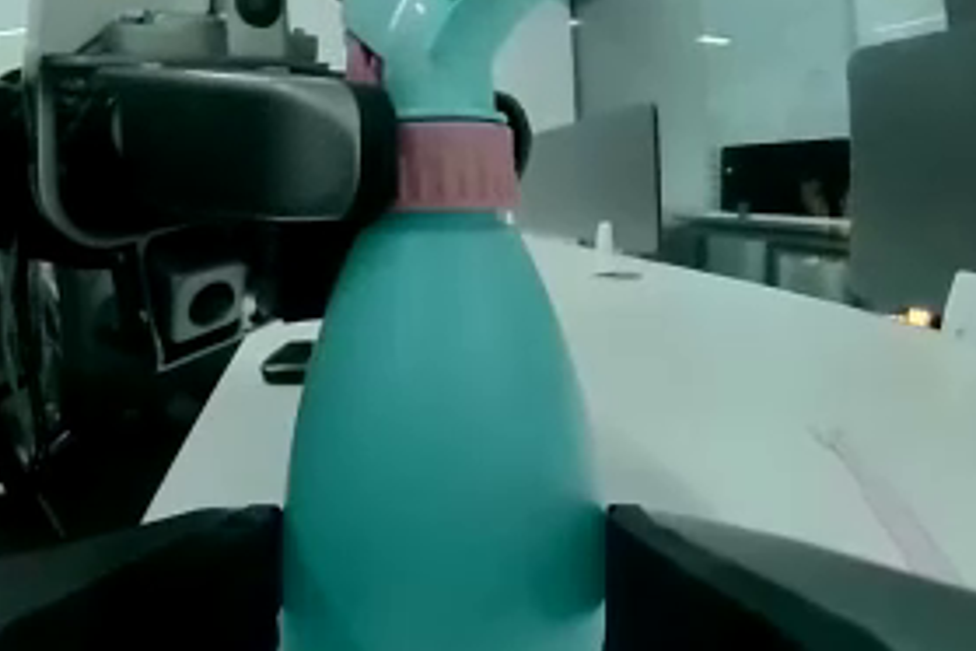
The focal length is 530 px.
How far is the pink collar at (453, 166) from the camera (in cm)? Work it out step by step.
Real size ≈ 2.0 cm
Edges: (397, 166), (515, 166)
Size in the image = 515 - 397 = 118 px
Depth = focal length * real size / size in the image = 530 * 2.0 / 118 = 9.0 cm
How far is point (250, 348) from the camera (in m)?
0.47
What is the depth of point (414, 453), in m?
0.07
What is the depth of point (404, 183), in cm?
8.5
